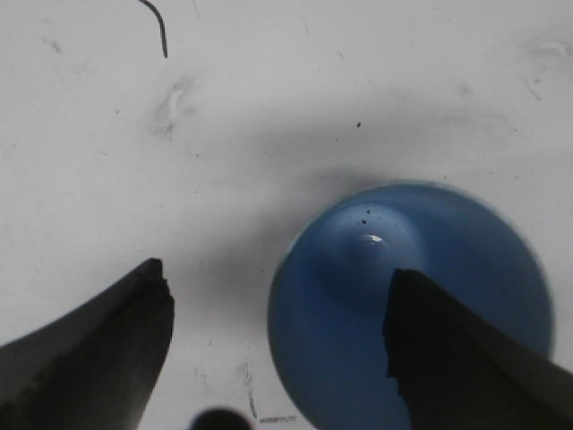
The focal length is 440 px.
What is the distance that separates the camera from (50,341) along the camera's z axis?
0.242ft

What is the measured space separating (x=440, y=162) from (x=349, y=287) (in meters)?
0.069

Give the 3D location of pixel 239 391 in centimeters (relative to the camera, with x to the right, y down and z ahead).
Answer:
(-2.2, 9.0, 20.3)

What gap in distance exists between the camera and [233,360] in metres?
0.203

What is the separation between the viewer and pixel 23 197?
0.675ft

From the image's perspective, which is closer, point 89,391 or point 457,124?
point 89,391

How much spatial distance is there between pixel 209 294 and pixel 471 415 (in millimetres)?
141

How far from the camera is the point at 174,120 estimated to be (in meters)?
0.202

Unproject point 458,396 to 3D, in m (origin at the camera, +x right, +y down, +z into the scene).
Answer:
(0.033, 0.039, 0.085)

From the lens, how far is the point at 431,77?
19.8 cm

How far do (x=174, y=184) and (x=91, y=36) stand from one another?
7.8cm

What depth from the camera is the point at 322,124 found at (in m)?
0.200

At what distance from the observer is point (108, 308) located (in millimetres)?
88

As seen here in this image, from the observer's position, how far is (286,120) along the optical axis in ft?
0.657

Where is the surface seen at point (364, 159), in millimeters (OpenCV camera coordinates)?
(35, -16, 199)

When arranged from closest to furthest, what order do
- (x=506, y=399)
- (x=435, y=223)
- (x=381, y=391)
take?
(x=506, y=399) < (x=381, y=391) < (x=435, y=223)

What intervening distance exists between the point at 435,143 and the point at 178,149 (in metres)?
0.117

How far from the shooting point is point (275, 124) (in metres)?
0.201

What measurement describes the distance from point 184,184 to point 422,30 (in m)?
0.128

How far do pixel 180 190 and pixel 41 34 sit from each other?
9.6 cm

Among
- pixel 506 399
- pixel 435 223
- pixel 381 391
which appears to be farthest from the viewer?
pixel 435 223

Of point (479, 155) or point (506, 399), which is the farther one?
point (479, 155)

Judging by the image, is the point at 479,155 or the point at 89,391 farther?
the point at 479,155
